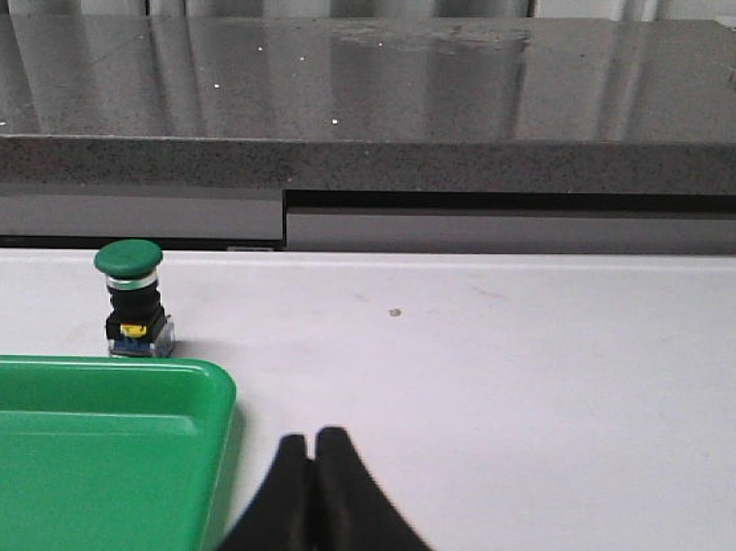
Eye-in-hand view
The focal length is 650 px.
Query: In this picture, the green button is left of the gripper or right?
A) left
B) right
Result: A) left
Query: How far do I need to slide sideways to line up with the green tray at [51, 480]?
A) 5in right
B) 5in left
Result: B) 5in left
